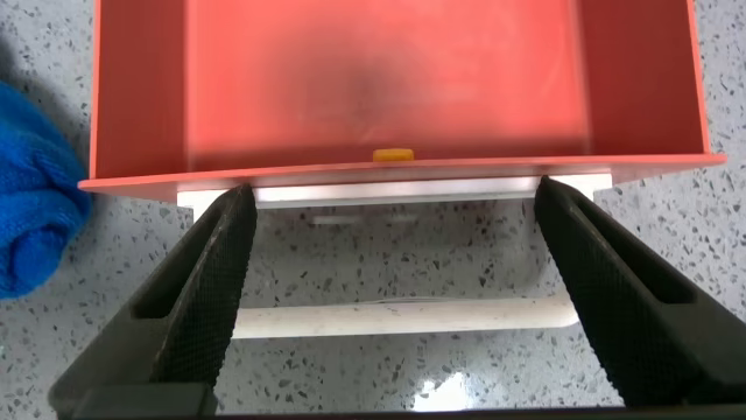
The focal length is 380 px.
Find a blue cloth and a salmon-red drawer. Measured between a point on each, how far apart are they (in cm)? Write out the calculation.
Blue cloth: at (44, 205), depth ~ 13.6 cm
Salmon-red drawer: at (258, 91), depth ~ 17.0 cm
Gap in the image plane ~ 8.6 cm
Depth gap = 17.0 - 13.6 = 3.4 cm
Straight-line distance = sqrt(gap in the image plane**2 + depth gap**2) = sqrt(8.6**2 + 3.4**2) = 9.2 cm
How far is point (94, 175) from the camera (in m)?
0.11
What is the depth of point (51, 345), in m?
0.17
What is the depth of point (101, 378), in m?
0.06
